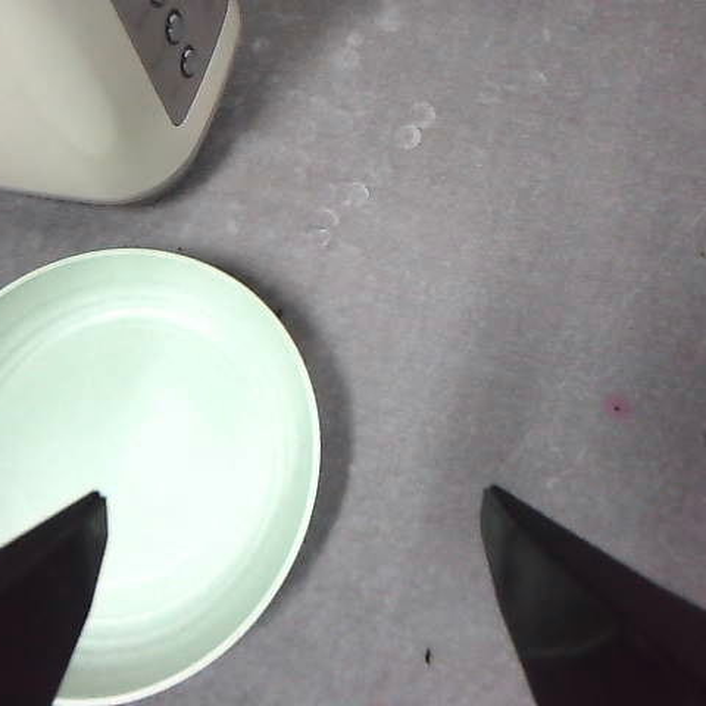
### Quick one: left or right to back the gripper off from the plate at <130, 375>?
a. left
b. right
b

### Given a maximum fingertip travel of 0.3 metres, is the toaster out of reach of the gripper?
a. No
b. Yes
a

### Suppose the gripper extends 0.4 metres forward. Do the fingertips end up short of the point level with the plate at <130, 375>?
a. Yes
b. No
b

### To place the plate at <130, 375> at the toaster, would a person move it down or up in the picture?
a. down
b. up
b

